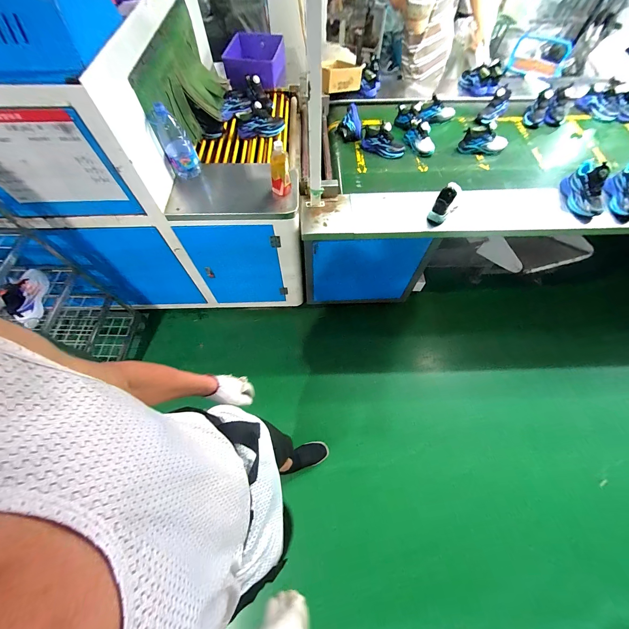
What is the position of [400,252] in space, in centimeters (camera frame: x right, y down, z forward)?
(37.7, -27.3, 118.4)

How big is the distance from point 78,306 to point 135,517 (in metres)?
1.615

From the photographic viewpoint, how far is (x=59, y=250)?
112.8 centimetres

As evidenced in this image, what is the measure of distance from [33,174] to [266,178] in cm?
74.3

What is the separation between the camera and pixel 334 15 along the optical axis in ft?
4.958

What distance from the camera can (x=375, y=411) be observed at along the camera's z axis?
1.372 meters

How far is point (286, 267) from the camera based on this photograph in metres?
1.319

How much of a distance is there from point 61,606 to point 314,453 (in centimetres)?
126.7

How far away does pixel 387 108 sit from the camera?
1.453 m

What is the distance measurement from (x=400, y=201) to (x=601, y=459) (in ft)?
5.363

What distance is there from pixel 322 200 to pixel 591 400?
1790 millimetres

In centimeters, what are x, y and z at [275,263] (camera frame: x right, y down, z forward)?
(-18.5, -24.3, 127.9)

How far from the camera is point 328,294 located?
1504mm

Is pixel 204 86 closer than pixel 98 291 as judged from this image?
Yes

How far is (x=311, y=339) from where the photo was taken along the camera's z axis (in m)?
1.604

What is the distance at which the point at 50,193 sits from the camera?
0.907 m

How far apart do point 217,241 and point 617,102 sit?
2247 mm

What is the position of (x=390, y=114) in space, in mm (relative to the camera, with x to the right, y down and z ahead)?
(402, -1056, 1426)

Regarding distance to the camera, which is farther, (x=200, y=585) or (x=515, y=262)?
(x=515, y=262)

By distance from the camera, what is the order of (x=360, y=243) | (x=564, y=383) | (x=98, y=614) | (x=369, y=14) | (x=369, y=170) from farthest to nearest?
1. (x=369, y=14)
2. (x=564, y=383)
3. (x=369, y=170)
4. (x=360, y=243)
5. (x=98, y=614)

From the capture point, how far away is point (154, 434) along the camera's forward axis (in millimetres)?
288

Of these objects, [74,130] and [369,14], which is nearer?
[74,130]

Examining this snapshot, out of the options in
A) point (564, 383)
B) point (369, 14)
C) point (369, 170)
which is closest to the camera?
point (369, 170)
